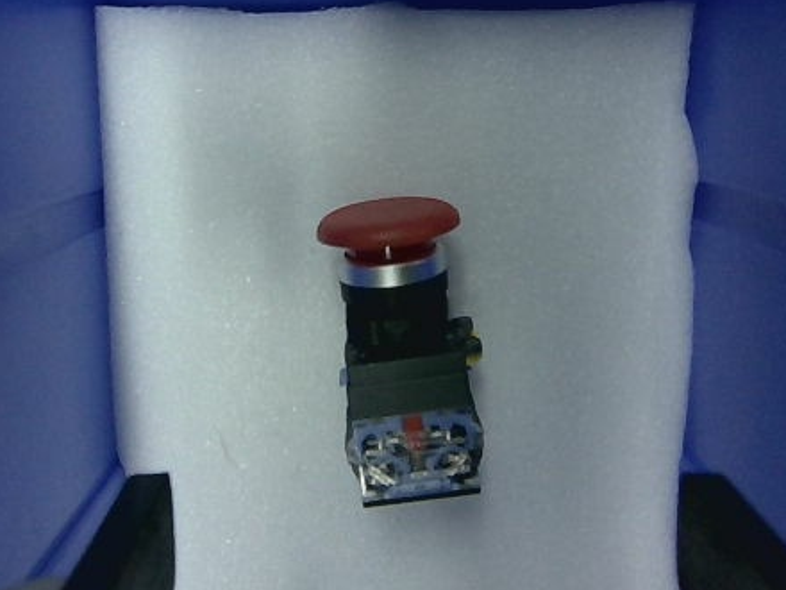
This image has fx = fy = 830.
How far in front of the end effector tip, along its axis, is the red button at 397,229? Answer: 54 millimeters.
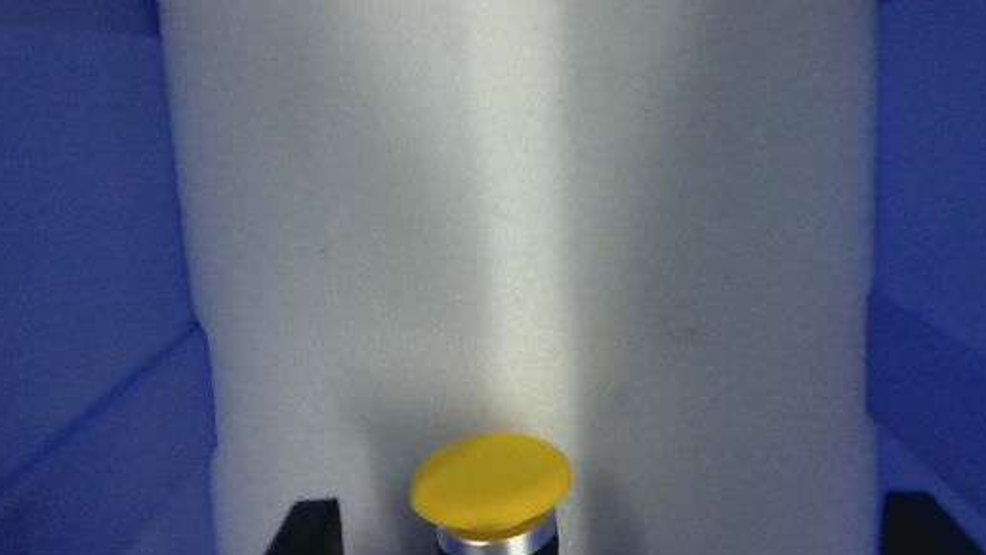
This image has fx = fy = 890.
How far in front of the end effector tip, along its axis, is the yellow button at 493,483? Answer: 51 millimeters.
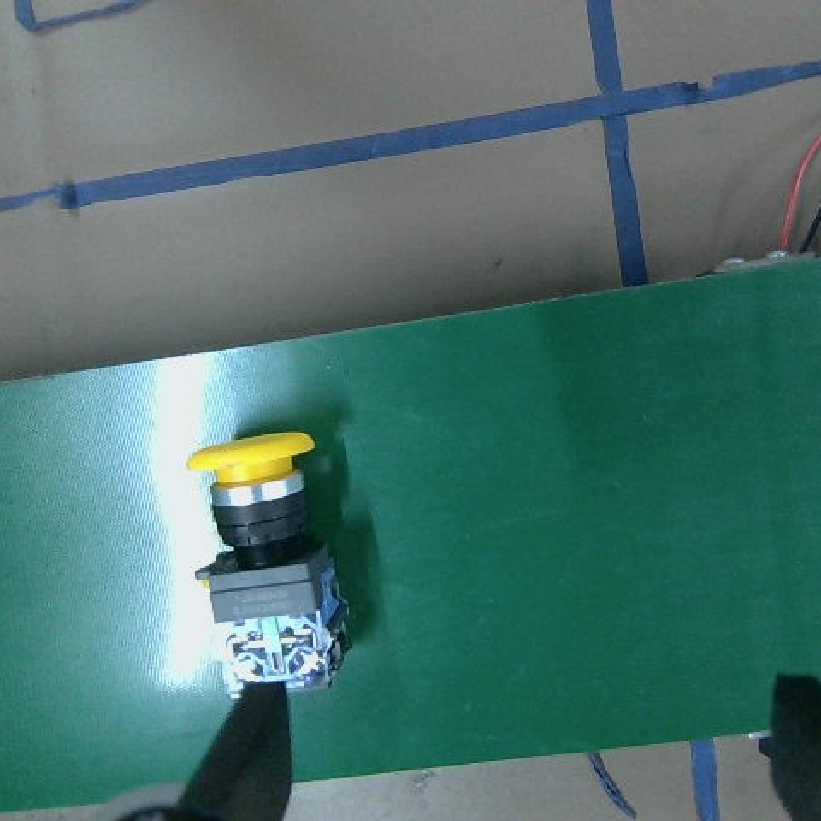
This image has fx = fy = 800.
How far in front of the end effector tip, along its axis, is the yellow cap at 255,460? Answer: 92 millimeters.
